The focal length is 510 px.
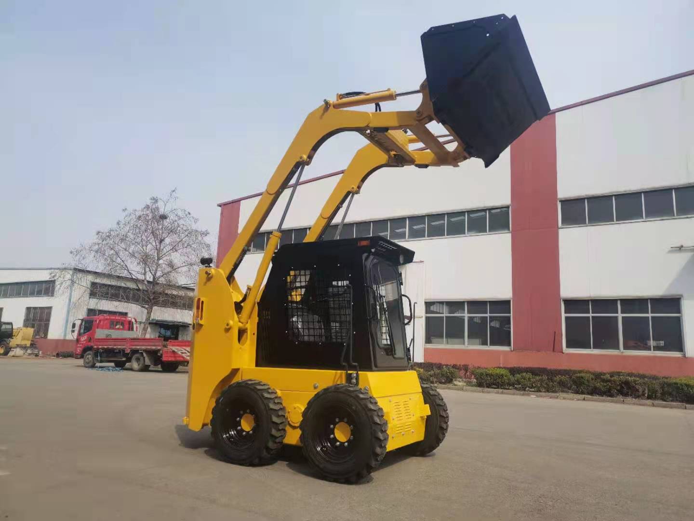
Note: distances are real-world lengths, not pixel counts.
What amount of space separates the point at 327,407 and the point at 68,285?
129 feet

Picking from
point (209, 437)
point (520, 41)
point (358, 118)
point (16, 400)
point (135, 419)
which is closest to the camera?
point (520, 41)

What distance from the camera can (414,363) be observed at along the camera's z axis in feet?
64.4

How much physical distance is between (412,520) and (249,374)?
267cm

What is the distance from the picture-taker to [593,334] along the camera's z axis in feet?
57.7

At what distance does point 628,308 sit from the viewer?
17.1 meters

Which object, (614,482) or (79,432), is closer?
(614,482)

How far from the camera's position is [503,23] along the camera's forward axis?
4.63 m

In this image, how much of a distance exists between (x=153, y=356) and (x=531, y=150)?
18250mm

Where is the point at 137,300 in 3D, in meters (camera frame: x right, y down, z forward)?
(-17.27, 3.31, 41.56)

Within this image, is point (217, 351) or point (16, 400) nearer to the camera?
point (217, 351)

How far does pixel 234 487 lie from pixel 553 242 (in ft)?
54.1

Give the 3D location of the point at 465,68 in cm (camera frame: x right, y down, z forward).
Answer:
(110, -177, 466)

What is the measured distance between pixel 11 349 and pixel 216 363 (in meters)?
36.2

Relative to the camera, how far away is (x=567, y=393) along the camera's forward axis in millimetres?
15188

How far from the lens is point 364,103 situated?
5730 millimetres

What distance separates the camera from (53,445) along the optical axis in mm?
6242

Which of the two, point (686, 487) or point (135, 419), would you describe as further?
point (135, 419)

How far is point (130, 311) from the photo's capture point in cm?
4250

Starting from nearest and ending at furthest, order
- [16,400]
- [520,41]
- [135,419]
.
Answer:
[520,41], [135,419], [16,400]

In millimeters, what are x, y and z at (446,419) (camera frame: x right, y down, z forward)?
(1203, 1935, 6137)

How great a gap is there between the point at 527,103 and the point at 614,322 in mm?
14502

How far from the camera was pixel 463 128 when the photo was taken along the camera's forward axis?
5062 mm
